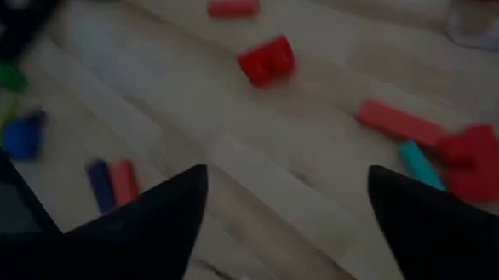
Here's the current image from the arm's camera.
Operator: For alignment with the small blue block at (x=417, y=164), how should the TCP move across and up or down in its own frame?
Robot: Shift 12.6 cm right and 6.1 cm down.
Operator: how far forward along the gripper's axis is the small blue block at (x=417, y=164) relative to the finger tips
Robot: Estimated 12.3 cm.
